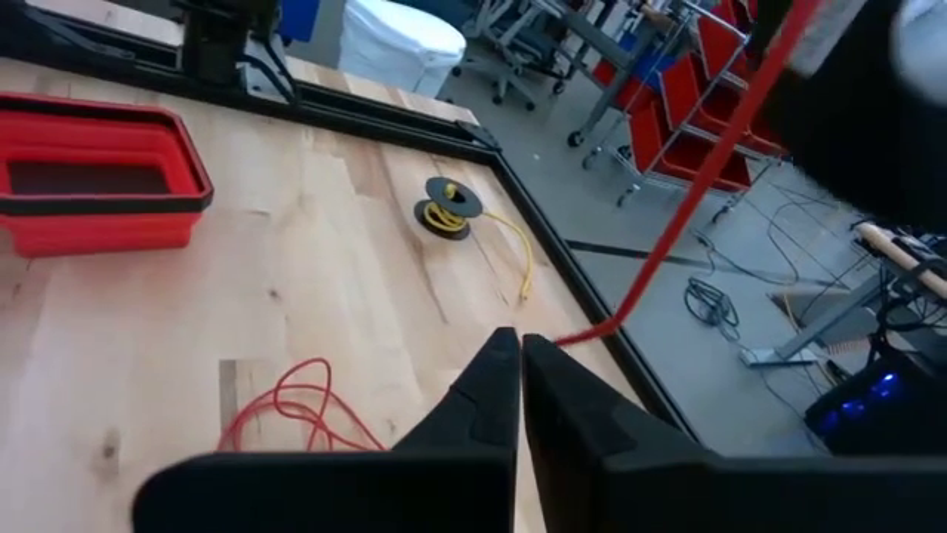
teleop check: sideways distance from claw to the red tray at (116, 182)?
Left 28.1 centimetres.
Still short of the small black spool after the jaws advance 60 centimetres straight ahead?
No.
How far must I push the gripper forward so the fingertips line up with the red tray at (116, 182)?
26.0 centimetres.
Camera view: the small black spool left or right of the gripper?
Left.
